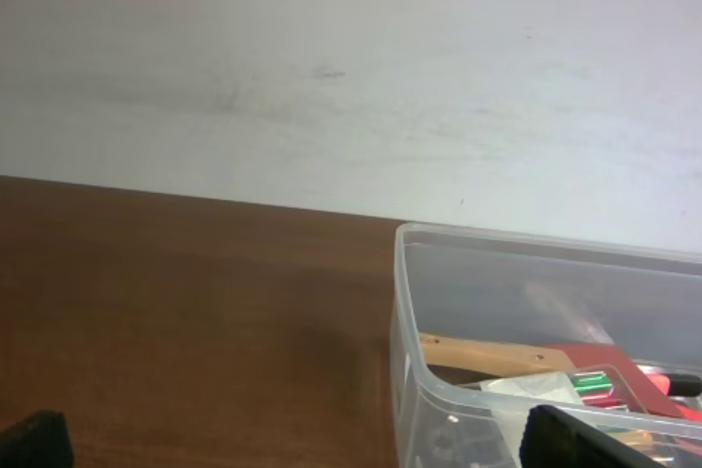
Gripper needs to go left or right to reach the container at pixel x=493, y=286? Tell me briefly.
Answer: My answer: right.
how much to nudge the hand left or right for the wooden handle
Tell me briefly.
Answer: 0.147 m right.
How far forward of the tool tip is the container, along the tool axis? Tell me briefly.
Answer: Roughly 0.261 m.
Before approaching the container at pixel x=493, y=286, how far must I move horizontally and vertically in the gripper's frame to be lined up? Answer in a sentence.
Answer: Move 0.153 m right and 0.109 m down.
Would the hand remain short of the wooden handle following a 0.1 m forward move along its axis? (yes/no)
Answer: Yes
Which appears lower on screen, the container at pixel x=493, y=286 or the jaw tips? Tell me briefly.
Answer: In the image, the jaw tips appear lower than the container at pixel x=493, y=286.
